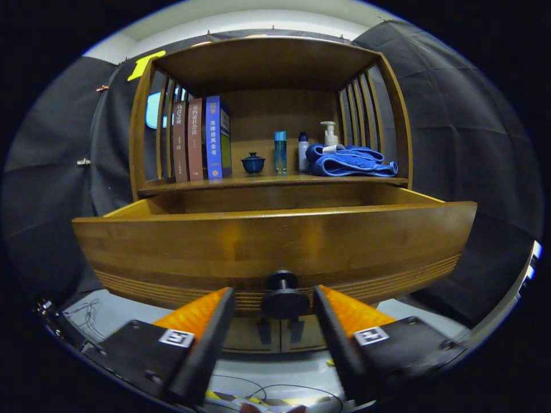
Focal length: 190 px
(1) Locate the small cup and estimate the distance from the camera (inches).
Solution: (252, 164), 20.7 in
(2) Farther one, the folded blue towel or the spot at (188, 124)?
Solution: the spot at (188, 124)
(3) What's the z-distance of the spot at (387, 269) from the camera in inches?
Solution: 6.6 in
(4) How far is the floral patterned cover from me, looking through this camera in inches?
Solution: I can't spot any floral patterned cover.
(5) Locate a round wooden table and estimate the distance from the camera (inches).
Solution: The camera can't see the round wooden table from here.
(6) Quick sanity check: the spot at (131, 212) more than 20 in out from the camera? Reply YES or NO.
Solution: NO
